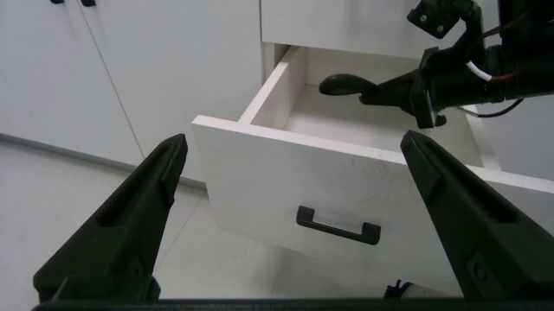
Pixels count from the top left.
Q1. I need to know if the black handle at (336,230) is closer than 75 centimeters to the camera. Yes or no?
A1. Yes.

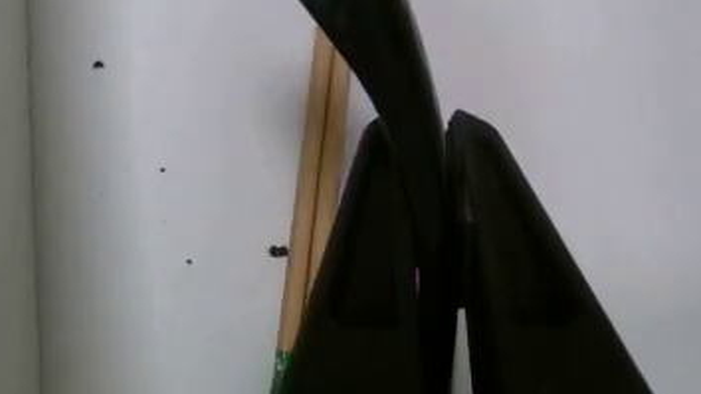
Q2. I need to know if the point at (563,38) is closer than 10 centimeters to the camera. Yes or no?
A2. No.

